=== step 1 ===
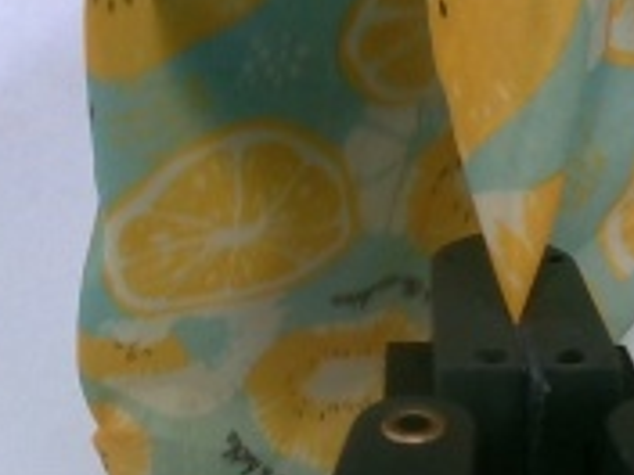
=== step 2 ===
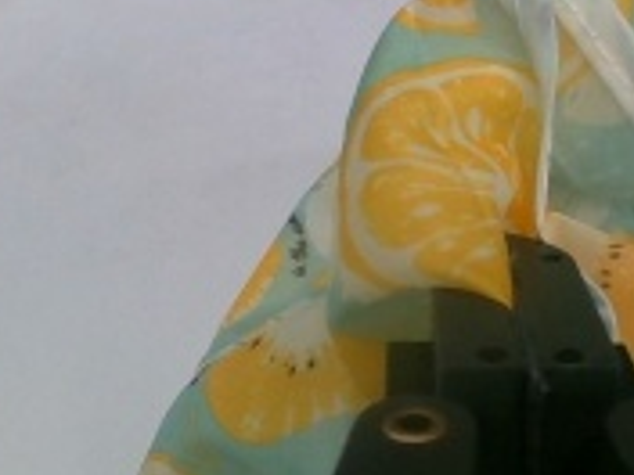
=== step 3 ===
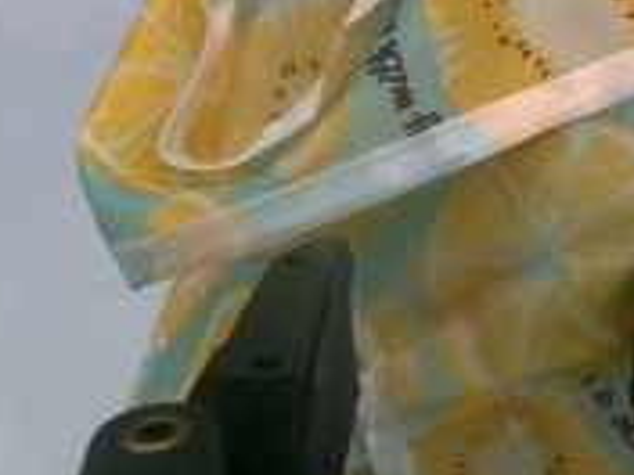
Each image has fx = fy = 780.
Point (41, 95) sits 14.7in from the camera.
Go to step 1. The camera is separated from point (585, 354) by 3.0in.
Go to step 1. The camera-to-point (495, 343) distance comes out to 3.2in.
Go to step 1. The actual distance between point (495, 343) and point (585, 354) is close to 0.4in.
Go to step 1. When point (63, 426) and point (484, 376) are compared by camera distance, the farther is point (63, 426).
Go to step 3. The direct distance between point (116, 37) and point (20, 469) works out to 8.2in.
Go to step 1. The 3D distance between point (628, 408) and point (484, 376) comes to 0.6in.
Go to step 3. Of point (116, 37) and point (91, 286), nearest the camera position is point (91, 286).
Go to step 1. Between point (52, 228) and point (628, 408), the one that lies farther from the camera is point (52, 228).
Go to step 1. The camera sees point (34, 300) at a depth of 12.6in.
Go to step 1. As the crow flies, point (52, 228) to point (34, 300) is 1.3in.
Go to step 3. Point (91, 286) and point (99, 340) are 1.0in apart.
